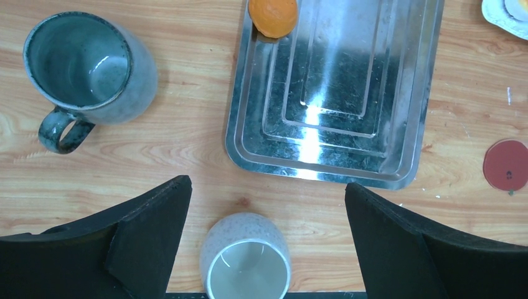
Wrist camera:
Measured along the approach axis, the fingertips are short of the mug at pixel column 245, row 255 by 33mm.
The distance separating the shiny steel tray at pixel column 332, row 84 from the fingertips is 238mm.
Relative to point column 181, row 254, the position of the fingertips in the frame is higher.
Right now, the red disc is 437mm from the gripper tips.
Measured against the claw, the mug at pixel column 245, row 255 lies left.
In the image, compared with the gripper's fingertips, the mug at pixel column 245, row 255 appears lower.
